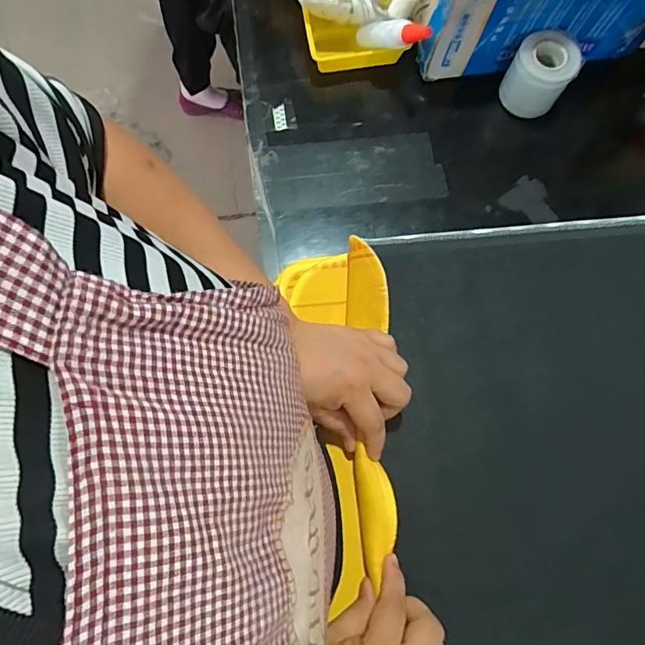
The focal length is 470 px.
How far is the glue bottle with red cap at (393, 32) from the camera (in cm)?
51.6
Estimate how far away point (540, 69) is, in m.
0.511
